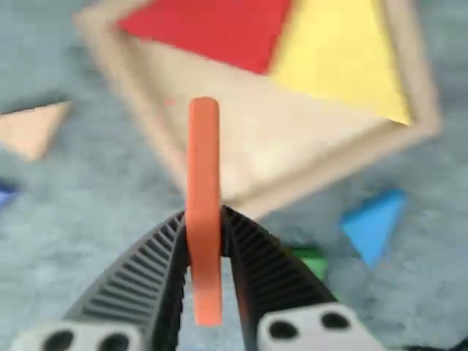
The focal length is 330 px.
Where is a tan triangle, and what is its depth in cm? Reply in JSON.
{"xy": [33, 128], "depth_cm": 15.9}
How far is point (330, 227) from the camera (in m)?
0.188
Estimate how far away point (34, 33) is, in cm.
15.1
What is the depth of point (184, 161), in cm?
16.3
